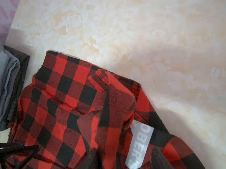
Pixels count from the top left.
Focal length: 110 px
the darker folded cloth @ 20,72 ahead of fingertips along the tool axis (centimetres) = 25.5
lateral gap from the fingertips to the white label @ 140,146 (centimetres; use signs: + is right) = +3.1
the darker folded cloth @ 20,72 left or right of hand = left
